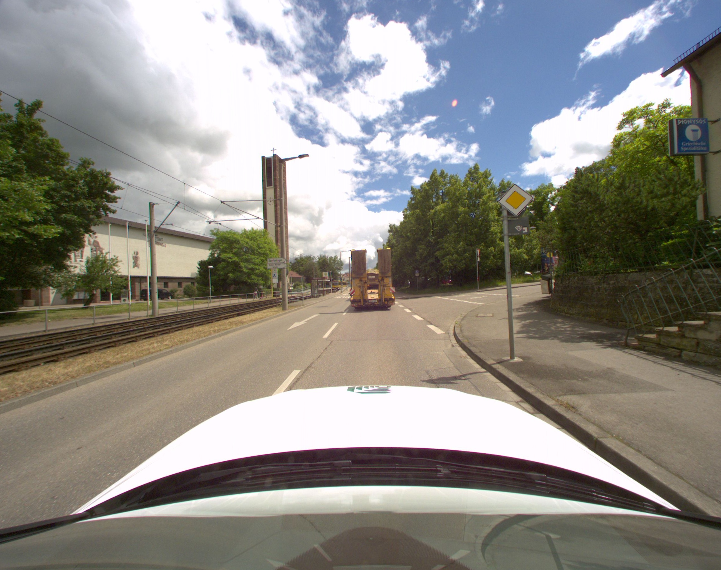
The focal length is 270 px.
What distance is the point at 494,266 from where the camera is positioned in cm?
2989

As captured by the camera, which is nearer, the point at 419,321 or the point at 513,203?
the point at 513,203

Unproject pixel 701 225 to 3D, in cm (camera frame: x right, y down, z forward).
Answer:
(726, -124, 582)

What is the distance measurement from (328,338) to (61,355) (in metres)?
6.59

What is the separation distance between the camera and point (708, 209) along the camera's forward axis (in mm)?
8044

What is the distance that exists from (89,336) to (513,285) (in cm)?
2733

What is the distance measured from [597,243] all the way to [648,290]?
158 cm

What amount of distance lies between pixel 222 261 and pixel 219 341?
40.2 meters

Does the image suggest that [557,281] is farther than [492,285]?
No

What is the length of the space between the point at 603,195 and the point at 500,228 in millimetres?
20269

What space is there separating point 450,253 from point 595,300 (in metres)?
19.4

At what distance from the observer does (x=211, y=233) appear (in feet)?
134

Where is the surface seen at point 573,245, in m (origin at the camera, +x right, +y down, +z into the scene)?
(6.51, -1.15, 8.43)

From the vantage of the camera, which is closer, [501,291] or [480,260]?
[501,291]

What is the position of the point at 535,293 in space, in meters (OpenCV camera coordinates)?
(9.70, 0.58, 15.37)

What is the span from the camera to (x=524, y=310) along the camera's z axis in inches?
406

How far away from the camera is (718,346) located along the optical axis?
153 inches

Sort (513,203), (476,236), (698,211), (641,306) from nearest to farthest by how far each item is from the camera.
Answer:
(513,203) < (641,306) < (698,211) < (476,236)

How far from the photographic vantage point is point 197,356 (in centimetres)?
603

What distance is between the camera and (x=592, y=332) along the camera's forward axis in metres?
6.21

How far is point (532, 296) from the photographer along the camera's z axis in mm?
14273

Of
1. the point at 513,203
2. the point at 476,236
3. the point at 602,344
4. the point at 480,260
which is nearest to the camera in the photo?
the point at 513,203

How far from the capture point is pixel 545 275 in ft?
39.7
